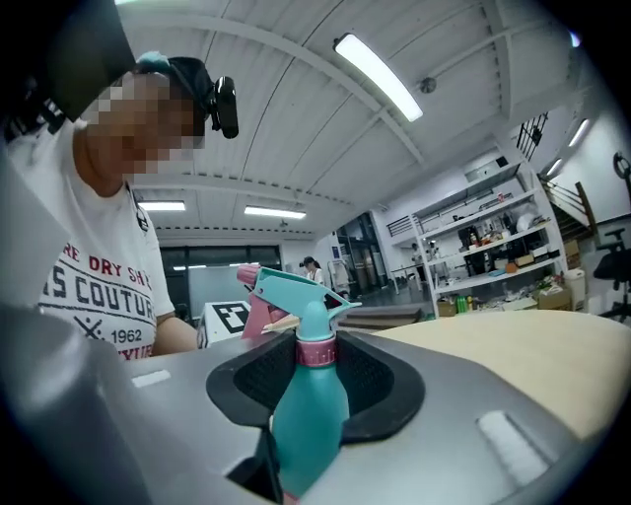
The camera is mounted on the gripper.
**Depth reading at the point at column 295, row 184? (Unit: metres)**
2.56

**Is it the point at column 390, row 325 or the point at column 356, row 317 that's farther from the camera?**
point at column 356, row 317

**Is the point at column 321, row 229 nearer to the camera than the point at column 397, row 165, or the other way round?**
point at column 397, row 165

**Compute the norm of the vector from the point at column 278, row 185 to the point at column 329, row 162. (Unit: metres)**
0.99

